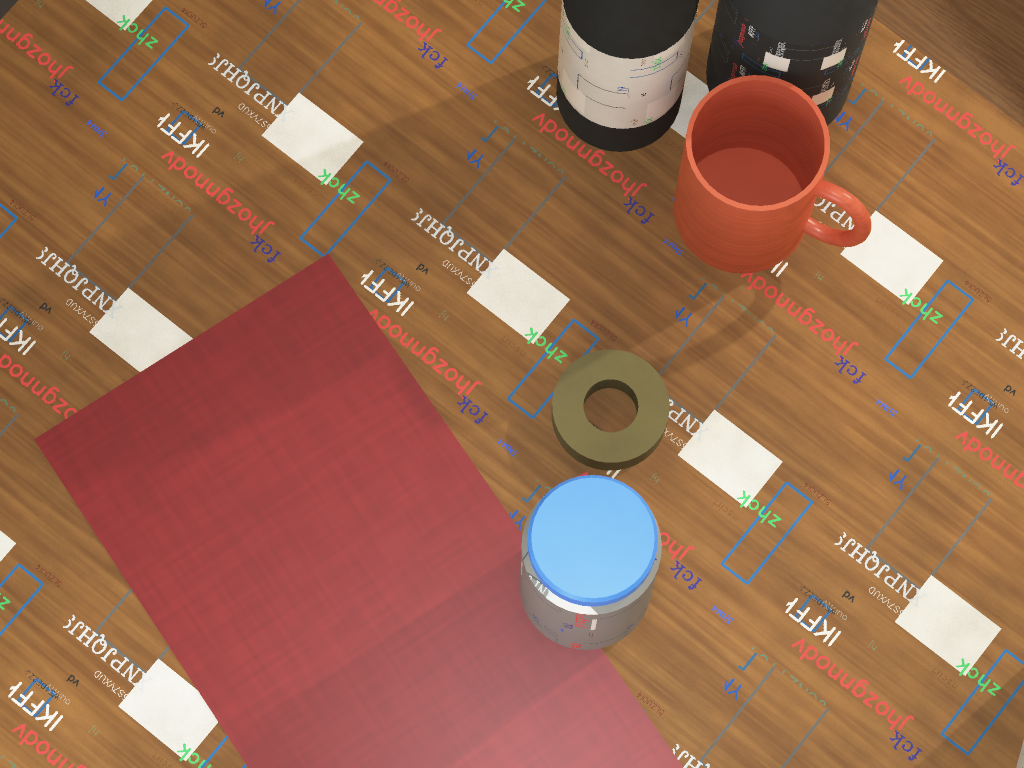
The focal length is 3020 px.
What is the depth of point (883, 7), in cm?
265.7
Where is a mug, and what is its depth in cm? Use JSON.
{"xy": [757, 165], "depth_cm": 181.4}
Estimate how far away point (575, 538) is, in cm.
162.3
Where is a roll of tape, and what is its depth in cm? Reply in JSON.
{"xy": [624, 379], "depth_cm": 176.2}
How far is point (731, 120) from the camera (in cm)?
176.9
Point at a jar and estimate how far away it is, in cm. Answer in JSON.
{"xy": [589, 562], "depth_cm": 161.9}
